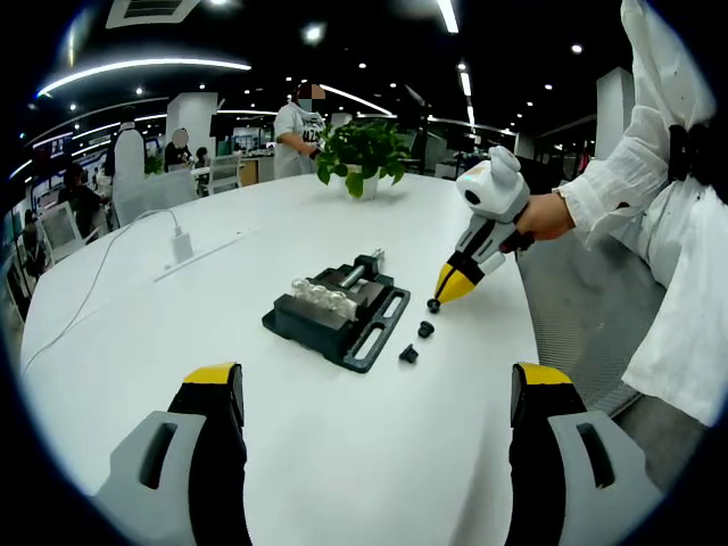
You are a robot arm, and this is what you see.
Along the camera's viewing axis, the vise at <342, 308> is 9 inches out.
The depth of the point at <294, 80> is 156 inches.
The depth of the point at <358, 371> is 8 inches.
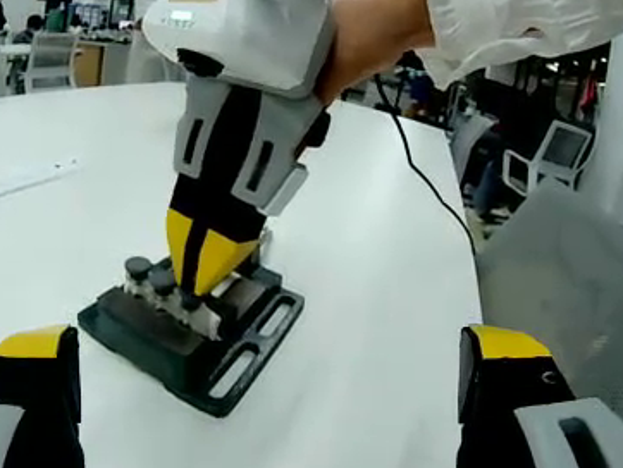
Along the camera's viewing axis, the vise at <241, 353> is 10 inches out.
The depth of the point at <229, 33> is 5 inches.
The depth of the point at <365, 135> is 47 inches.
